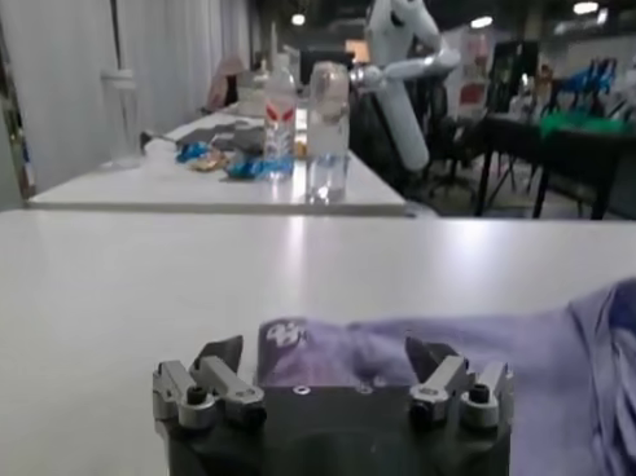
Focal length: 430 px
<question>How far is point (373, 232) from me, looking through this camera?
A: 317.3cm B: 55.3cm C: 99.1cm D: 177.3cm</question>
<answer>B</answer>
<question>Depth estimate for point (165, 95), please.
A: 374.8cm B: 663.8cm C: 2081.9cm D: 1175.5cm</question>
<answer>A</answer>
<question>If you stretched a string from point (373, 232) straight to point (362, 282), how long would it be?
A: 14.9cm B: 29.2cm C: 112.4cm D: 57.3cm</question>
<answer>A</answer>
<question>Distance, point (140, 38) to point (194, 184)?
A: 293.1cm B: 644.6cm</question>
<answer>A</answer>
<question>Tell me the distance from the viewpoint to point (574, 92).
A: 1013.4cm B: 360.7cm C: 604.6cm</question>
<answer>C</answer>
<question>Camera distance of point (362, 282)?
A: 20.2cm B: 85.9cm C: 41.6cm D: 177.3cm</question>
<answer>C</answer>
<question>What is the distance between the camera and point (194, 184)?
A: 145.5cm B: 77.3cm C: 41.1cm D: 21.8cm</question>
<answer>B</answer>
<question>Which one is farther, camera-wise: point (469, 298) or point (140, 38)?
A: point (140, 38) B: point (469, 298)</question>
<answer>A</answer>
